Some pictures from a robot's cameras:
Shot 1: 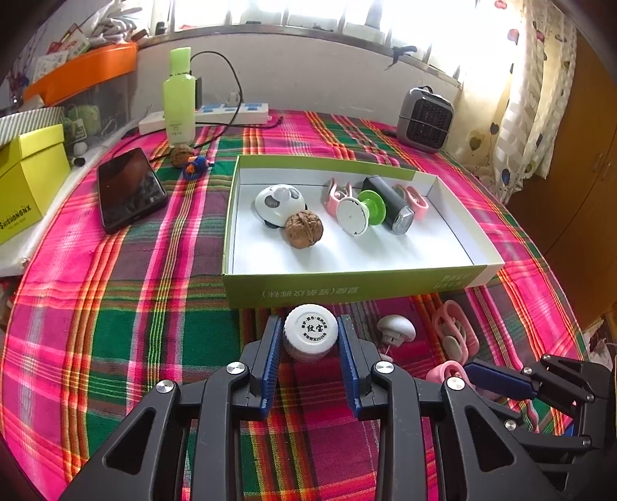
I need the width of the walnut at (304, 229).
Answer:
Maybe 0.029 metres.
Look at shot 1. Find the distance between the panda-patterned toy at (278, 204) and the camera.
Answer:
It's roughly 0.189 metres from the lens.
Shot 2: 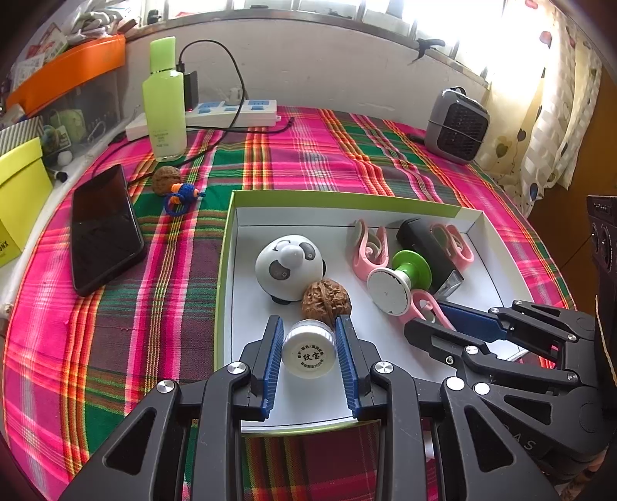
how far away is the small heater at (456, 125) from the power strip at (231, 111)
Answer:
Looks like 0.367 metres.
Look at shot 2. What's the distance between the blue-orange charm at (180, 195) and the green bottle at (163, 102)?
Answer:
The distance is about 0.126 metres.
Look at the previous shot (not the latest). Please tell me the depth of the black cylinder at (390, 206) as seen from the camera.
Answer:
I'd say 0.208 metres.
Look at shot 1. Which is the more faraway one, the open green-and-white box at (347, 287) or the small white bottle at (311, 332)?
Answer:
The farther one is the open green-and-white box.
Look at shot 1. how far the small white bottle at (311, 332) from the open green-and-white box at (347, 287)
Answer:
Roughly 0.045 metres.
